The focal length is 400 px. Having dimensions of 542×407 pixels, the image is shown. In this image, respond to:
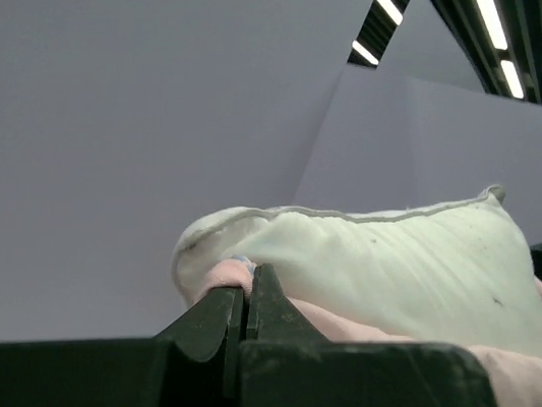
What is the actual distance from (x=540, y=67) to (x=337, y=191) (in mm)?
2992

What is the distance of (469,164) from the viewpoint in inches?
32.05

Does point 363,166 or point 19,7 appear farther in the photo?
point 363,166

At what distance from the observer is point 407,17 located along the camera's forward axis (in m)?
1.032

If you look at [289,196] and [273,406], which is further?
[289,196]

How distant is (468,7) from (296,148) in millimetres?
2201

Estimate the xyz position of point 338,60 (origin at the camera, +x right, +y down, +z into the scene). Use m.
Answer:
(0.159, -0.339, 0.958)

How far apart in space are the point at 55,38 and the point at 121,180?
23.9 cm

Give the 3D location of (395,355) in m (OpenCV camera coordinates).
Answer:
(0.010, 0.013, 0.032)

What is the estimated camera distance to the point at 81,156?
60.7cm

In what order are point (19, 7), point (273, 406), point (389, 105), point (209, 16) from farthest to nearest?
point (389, 105)
point (209, 16)
point (19, 7)
point (273, 406)

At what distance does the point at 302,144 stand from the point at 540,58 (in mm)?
2840

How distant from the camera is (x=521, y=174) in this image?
757mm

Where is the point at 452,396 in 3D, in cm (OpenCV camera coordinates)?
(1.4, 1.5, 3.0)

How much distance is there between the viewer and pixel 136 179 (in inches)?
27.39

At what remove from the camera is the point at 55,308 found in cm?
69.3

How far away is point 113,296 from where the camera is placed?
2.549 ft

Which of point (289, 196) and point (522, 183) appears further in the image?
point (289, 196)

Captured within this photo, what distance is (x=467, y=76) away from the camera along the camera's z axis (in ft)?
4.587

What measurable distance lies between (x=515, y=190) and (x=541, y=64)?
9.575 ft

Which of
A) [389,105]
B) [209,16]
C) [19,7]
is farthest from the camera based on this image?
[389,105]

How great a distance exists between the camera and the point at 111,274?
2.454 ft

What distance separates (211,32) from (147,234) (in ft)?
1.263
